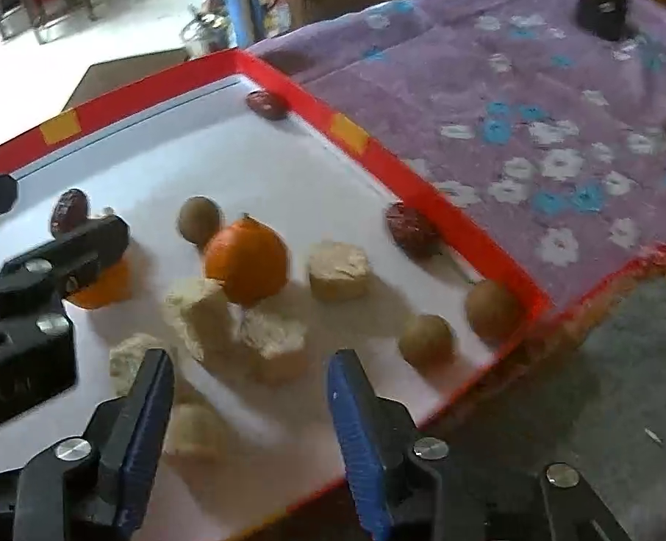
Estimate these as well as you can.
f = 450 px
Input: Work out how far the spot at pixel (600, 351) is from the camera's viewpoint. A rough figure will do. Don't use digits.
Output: one hundred seventy-two millimetres
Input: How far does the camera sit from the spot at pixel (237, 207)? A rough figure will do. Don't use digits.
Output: two hundred twenty-four millimetres
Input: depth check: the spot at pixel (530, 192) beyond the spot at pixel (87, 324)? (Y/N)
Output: Y
